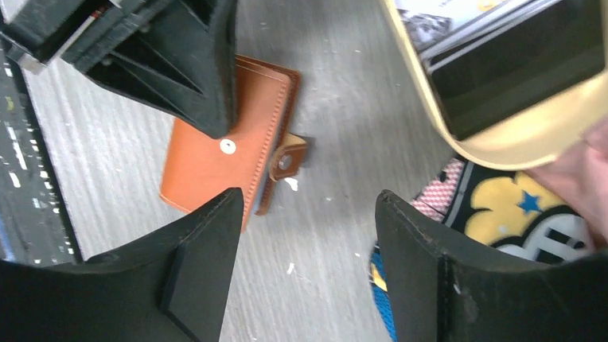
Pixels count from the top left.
Input: How far must you still advance to be level with the tan tray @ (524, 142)?
Output: To be level with the tan tray, the gripper must still advance 5.0 cm.
Input: how far the brown card holder @ (253, 158) from gripper fingers
Output: The brown card holder @ (253, 158) sits 6.8 cm from the gripper's fingertips.
Input: The gripper must shift which way to line up with the tan tray, left or right?
Output: With respect to the fingers, the tan tray is located on the right.
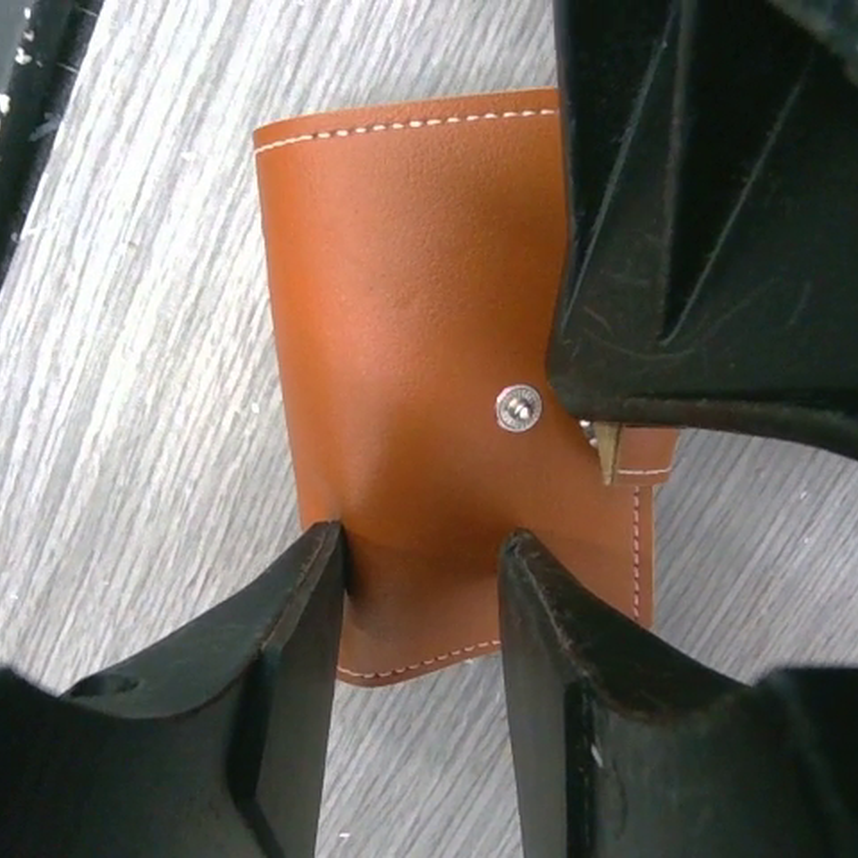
Input: How far must you still advance to be level with the small round metal stud @ (521, 406)?
Output: To be level with the small round metal stud @ (521, 406), the gripper must still advance 1.0 cm.
Input: how far the brown card holder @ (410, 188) from gripper fingers
Output: The brown card holder sits 6.3 cm from the gripper's fingertips.
Input: The gripper must shift which way to line up with the small round metal stud @ (521, 406), left or right?
Output: With respect to the fingers, the small round metal stud @ (521, 406) is located on the right.
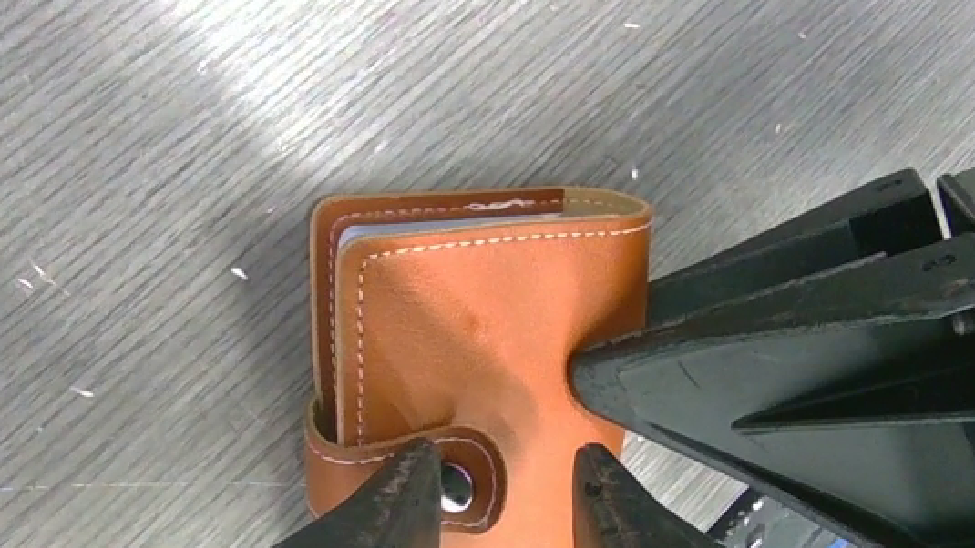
Input: How far must you still advance to be level with the brown card holder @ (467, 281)?
Output: To be level with the brown card holder, the gripper must still advance 1.9 cm.
